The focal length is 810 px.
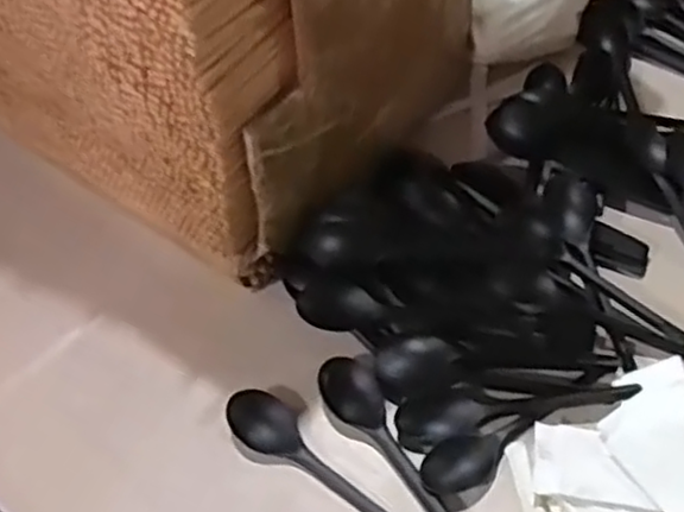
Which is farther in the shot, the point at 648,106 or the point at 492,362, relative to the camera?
the point at 648,106

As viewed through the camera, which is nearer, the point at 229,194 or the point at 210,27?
the point at 210,27

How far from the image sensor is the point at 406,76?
0.55 meters

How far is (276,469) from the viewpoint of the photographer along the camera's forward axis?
0.47 metres

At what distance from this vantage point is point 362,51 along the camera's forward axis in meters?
0.48

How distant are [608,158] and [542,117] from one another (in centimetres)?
5.7

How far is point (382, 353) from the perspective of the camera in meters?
0.49

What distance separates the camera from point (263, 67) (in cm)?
44.4

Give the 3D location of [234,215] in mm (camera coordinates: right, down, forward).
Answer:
(-61, -22, 490)

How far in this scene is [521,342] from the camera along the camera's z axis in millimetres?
475

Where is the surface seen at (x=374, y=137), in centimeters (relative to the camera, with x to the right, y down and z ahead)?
(2.3, -7.7, 54.5)

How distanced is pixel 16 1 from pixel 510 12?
1.047 ft

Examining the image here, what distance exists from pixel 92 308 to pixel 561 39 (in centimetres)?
39.3

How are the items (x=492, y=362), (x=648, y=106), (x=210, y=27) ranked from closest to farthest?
(x=210, y=27)
(x=492, y=362)
(x=648, y=106)

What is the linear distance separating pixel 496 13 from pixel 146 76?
0.27 metres

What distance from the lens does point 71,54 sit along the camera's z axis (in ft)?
1.57

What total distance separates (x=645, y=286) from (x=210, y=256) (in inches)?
11.02

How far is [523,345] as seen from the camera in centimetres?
47.5

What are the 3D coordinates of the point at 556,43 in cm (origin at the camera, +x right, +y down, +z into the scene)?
(16.6, -16.2, 62.1)

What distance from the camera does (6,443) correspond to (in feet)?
1.66

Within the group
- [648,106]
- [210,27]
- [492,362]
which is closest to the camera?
[210,27]

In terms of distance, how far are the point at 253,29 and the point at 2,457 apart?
11.45 inches
